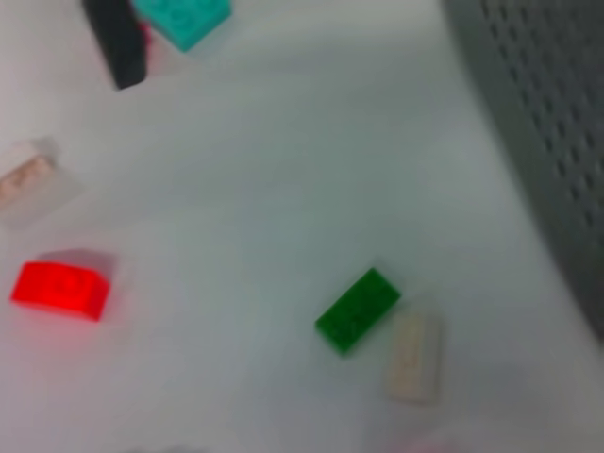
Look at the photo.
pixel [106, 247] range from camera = 9.1 inches.
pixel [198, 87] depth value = 10.2 inches.
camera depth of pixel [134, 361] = 8.5 inches.
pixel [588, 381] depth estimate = 8.6 inches.
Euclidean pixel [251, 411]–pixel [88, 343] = 2.6 inches.
